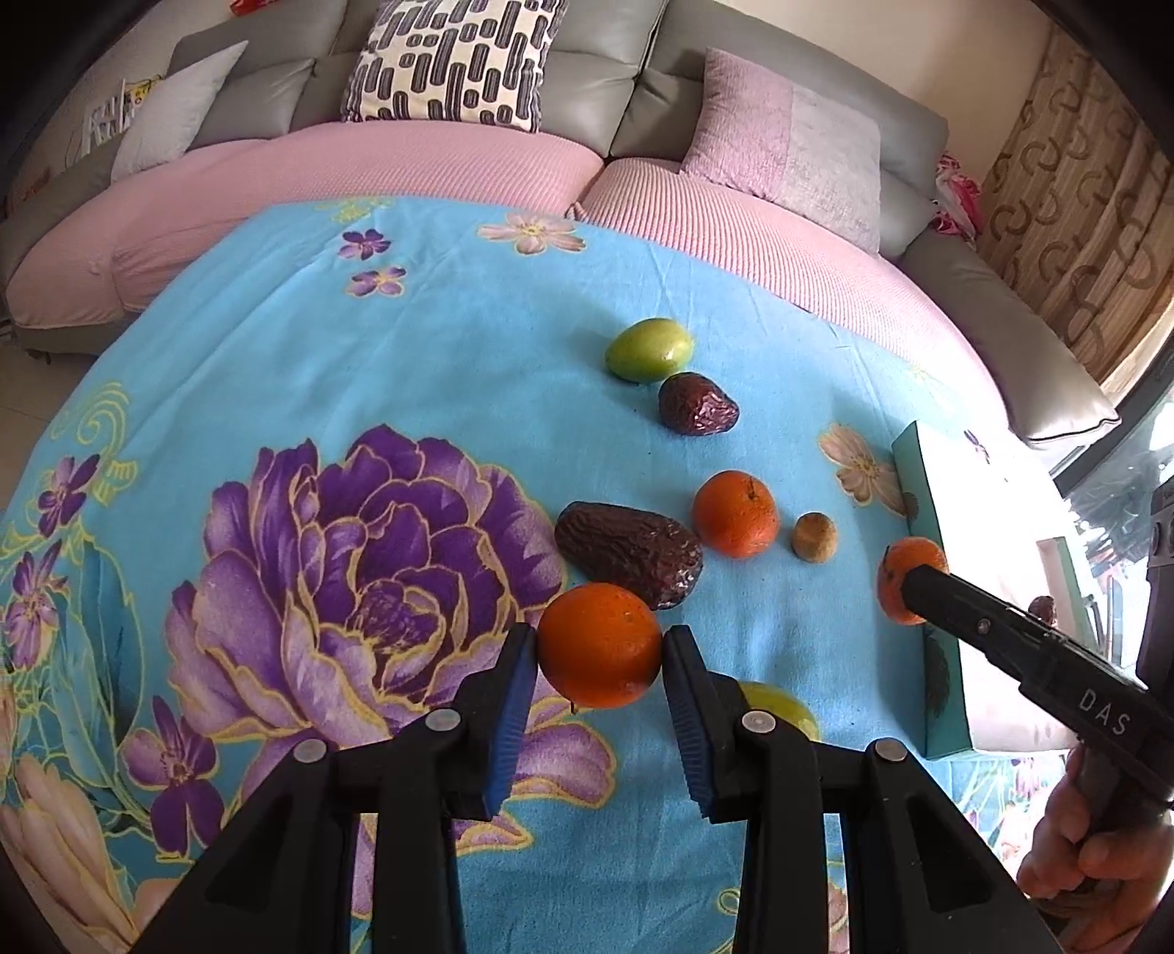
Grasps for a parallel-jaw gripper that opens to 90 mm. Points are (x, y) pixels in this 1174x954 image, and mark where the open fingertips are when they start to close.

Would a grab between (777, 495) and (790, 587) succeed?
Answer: No

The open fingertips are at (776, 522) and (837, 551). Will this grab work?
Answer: Yes

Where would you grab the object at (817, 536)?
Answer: [[799, 501], [817, 591]]

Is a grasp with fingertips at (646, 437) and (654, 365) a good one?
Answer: No

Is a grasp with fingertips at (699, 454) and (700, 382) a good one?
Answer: Yes

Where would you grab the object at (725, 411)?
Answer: [[631, 403], [755, 424]]

